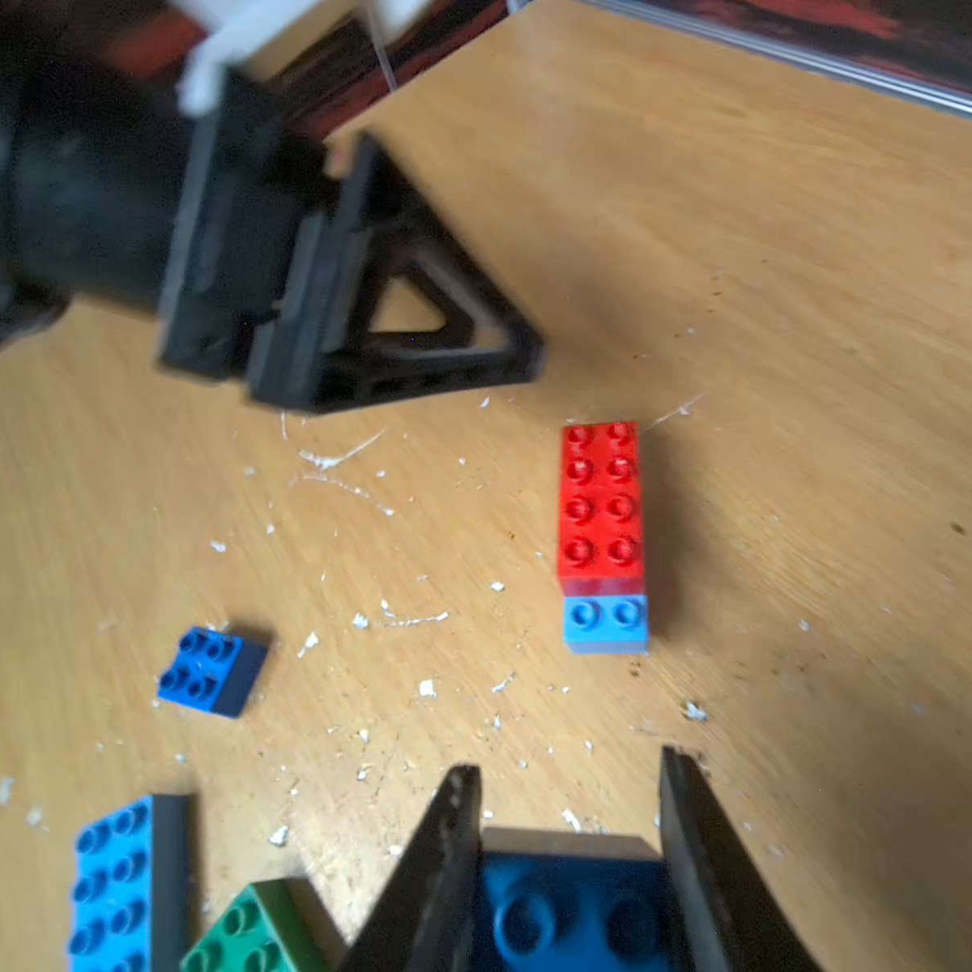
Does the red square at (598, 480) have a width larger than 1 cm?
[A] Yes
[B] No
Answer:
[A]
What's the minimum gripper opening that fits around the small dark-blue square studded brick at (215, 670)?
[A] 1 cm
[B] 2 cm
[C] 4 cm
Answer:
[C]
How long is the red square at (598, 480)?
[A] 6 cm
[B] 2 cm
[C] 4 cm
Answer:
[A]
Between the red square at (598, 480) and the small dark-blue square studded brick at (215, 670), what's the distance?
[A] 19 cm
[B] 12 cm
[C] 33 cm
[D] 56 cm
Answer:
[A]
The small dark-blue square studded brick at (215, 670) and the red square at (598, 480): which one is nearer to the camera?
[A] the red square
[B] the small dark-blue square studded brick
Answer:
[A]
